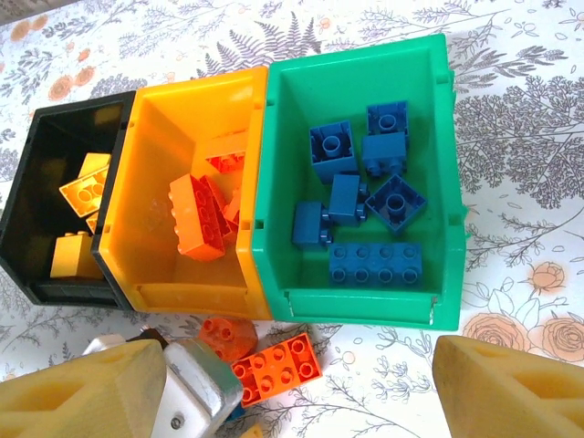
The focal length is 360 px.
If the yellow-orange bin at pixel (x=179, y=119) were nudged away from the picture's centre line, which way would it travel, left or right? -> left
Which side should I shove the yellow-orange bin at pixel (x=179, y=119) from, left or right, so it slides out of the frame across the closer side edge? -> right
